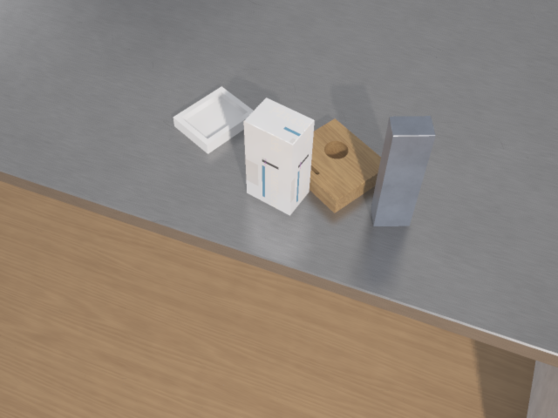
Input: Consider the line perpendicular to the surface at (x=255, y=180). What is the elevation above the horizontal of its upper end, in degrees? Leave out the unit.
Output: 0
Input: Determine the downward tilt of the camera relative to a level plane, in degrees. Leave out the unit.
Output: 53
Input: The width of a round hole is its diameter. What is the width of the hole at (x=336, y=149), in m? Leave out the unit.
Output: 0.034
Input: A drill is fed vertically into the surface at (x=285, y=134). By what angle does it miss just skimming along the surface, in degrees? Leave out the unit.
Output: 89
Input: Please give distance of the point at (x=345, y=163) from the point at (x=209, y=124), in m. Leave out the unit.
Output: 0.215
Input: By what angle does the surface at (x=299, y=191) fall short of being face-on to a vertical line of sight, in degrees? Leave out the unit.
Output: 90
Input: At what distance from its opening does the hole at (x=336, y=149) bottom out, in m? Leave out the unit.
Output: 0.021
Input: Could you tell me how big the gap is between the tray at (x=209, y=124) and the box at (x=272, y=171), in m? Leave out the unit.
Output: 0.082
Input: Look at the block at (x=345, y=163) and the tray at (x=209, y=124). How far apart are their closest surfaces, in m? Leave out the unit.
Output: 0.086
